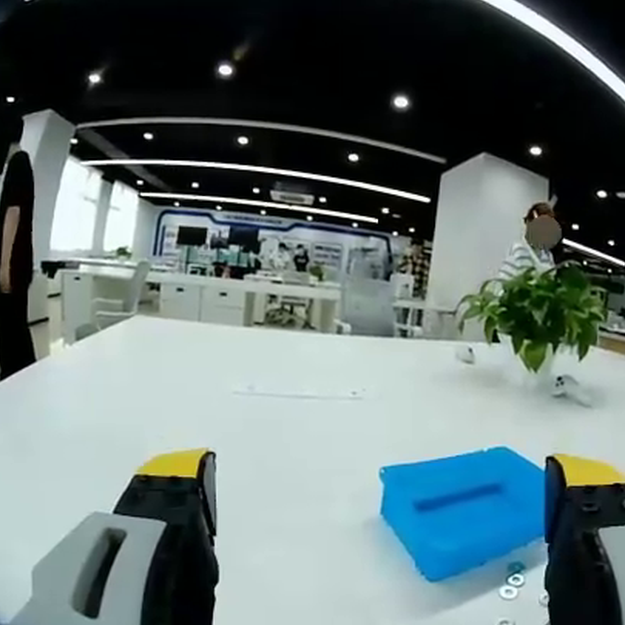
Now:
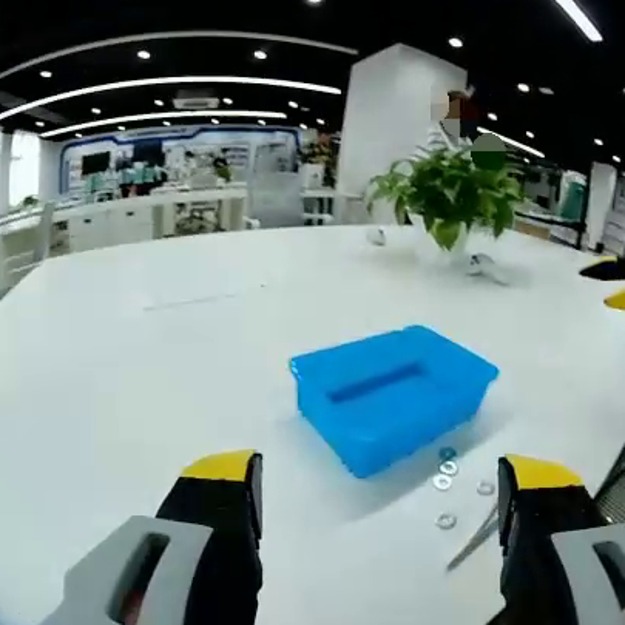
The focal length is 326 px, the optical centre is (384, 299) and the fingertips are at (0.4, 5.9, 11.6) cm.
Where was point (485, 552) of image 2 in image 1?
out of view
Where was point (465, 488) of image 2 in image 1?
[528, 599]
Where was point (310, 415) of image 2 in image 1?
[392, 520]
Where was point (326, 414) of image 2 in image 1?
[408, 520]
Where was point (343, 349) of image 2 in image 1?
[430, 464]
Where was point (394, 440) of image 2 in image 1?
[468, 550]
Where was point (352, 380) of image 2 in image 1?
[436, 493]
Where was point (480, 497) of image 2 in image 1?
[541, 608]
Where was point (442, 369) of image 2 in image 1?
[519, 490]
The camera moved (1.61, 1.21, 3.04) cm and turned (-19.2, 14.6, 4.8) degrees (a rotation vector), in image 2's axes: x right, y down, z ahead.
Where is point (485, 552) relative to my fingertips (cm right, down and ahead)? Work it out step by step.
Same point in image 1: out of view, so can't triangulate
Depth by eye ~ 16.7 cm
Right of the camera ~ 7.0 cm
Down from the camera ~ 17.4 cm
From the fingertips = (right, down, depth) - fingertips = (7.0, 17.4, 16.7) - (0.4, 5.9, 11.6) = (6.6, 11.5, 5.1) cm
Between the fingers? no
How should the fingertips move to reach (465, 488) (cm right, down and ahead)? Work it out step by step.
Same point in image 1: (528, 599)
Lens distortion: too large to triangulate
Depth by eye ~ 22.3 cm
Right of the camera ~ 6.4 cm
Down from the camera ~ 15.0 cm
From the fingertips = (right, down, depth) - fingertips = (6.4, 15.0, 22.3) - (0.4, 5.9, 11.6) = (6.0, 9.1, 10.7) cm
Between the fingers? no
